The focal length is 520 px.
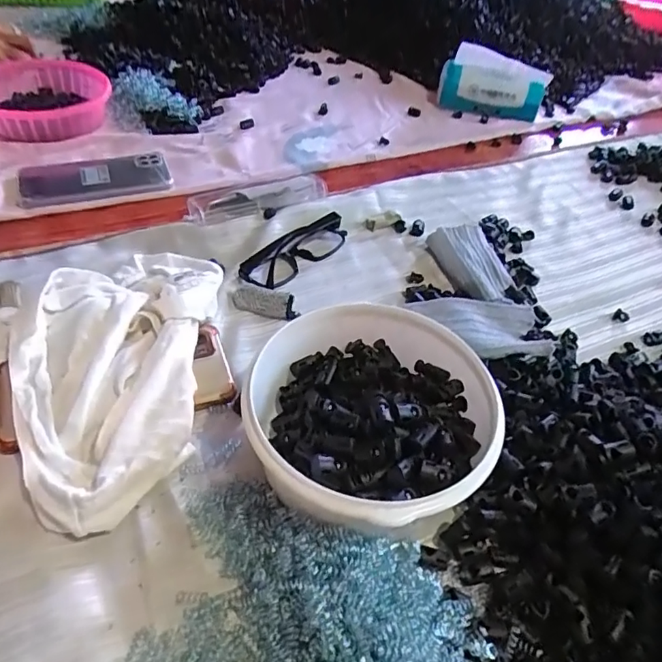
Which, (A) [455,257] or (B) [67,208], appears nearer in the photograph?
(A) [455,257]

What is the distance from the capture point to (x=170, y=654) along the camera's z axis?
28.4cm

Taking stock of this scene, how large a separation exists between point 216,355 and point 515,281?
302mm

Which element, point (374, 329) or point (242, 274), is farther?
point (242, 274)

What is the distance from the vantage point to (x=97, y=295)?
433 mm

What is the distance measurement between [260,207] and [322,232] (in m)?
0.08

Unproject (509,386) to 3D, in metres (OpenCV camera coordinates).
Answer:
(0.137, 0.043, 0.398)

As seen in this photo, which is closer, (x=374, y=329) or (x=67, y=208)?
(x=374, y=329)

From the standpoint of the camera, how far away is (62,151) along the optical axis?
0.77m

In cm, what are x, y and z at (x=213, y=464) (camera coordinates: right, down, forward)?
(-8.5, 9.6, 37.3)

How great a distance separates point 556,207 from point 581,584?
18.98 inches

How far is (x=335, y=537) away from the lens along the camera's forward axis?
30.0 centimetres

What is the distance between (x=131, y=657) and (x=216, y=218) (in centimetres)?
42.2

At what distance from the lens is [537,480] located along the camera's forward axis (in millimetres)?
340

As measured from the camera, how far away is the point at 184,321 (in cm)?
40.5

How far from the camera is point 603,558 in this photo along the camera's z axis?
30.6cm

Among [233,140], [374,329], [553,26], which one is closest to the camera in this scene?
[374,329]

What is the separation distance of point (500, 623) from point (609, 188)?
1.971 feet

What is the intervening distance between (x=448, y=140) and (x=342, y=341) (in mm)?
544

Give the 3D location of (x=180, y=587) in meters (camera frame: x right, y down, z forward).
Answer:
(-0.090, 0.154, 0.311)

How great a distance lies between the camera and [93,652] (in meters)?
0.28

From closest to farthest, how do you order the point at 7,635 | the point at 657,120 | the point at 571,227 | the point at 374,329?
1. the point at 7,635
2. the point at 374,329
3. the point at 571,227
4. the point at 657,120

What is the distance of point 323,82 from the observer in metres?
1.02
